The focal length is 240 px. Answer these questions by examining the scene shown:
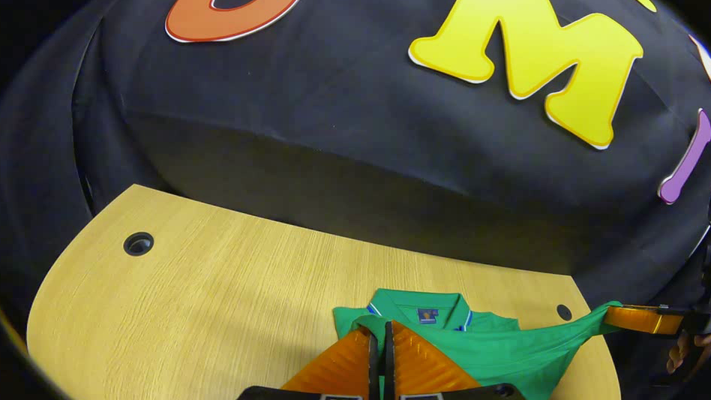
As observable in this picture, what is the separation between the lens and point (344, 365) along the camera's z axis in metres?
0.080

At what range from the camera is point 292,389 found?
0.060m

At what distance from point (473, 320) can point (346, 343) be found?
234 mm

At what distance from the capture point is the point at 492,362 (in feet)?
0.586

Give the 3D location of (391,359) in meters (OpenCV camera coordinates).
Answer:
(0.013, 0.082, 0.086)

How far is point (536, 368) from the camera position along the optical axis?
0.162 m

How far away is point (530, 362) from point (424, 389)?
264 millimetres

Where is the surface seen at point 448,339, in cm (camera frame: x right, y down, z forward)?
(9.3, 16.8, 20.0)

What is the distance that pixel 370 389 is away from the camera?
62 millimetres

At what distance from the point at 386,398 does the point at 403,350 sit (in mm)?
41

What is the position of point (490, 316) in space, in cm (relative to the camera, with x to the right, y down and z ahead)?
(17.9, 17.9, 25.2)

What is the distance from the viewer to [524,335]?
203 mm

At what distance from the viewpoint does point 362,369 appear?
0.252ft

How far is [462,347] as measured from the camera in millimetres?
194

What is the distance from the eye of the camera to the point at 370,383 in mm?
66
